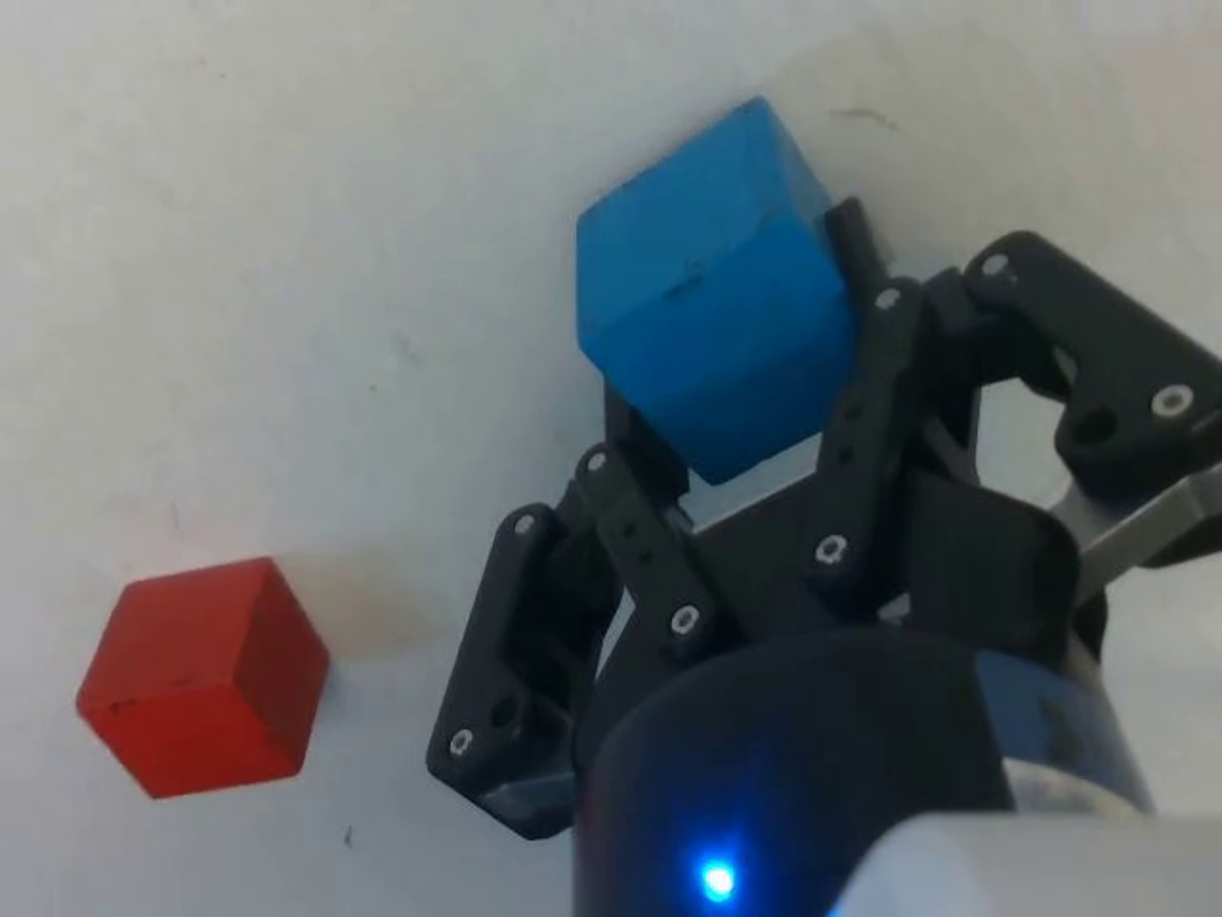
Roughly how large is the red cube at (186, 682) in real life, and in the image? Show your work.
True span ≈ 7.9 cm
Endpoints: (76, 703), (328, 657)
Apparent span = sqrt((328 - 76)^2 + (703 - 657)^2) = 256 px
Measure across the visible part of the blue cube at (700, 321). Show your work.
True span ≈ 5.0 cm
Endpoints: (609, 382), (823, 239)
Apparent span = sqrt((823 - 609)^2 + (382 - 239)^2) = 257 px
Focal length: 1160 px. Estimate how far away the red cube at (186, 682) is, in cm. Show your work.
Depth = focal length * true span / apparent span = 1160 * 7.9 / 256 = 35.8 cm
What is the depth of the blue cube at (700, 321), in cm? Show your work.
Depth = focal length * true span / apparent span = 1160 * 5.0 / 257 = 22.6 cm
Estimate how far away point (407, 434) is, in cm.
33.4
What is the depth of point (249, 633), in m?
0.34
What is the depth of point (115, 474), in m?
0.34
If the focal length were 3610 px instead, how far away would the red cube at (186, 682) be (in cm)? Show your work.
Depth = focal length * true span / apparent span = 3610 * 7.9 / 256 = 111.4 cm
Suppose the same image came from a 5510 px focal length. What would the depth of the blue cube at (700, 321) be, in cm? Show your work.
Depth = focal length * true span / apparent span = 5510 * 5.0 / 257 = 107.2 cm
